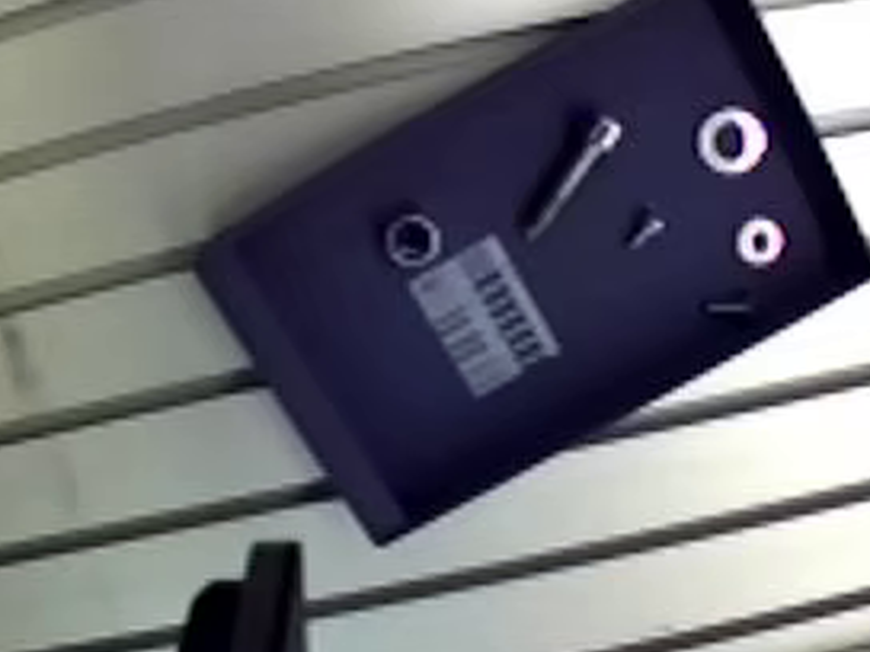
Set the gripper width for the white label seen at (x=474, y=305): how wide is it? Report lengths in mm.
36 mm

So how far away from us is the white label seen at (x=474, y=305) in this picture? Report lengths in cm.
44.1 cm

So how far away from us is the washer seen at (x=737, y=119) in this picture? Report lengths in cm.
41.3 cm

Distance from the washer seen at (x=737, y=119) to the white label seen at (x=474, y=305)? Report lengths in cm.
11.6 cm

